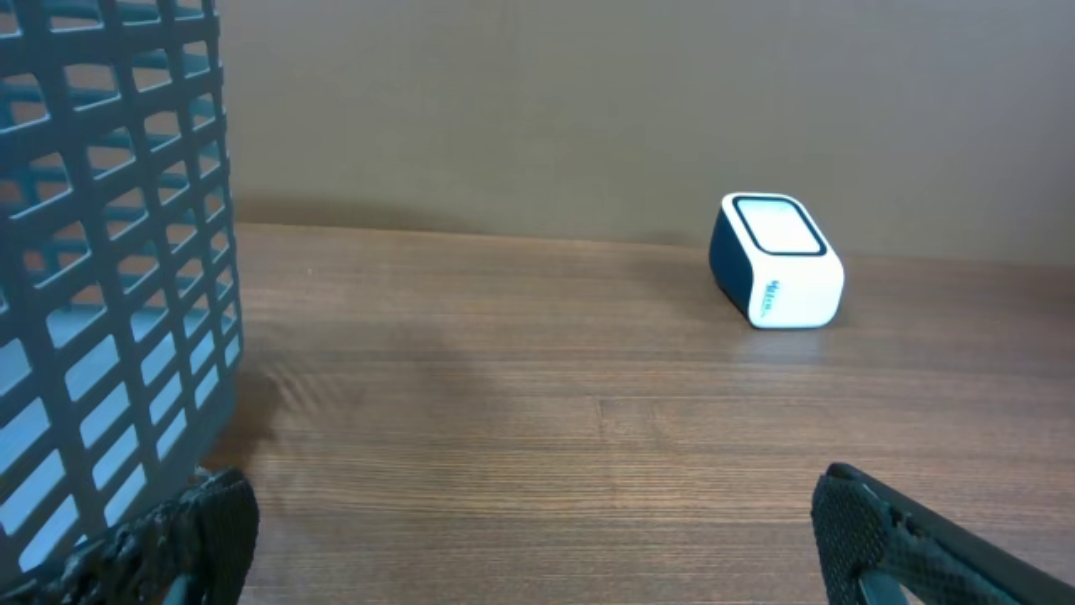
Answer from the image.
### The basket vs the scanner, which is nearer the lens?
basket

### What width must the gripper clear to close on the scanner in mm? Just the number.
120

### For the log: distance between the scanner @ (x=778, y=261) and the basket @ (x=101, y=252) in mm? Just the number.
460

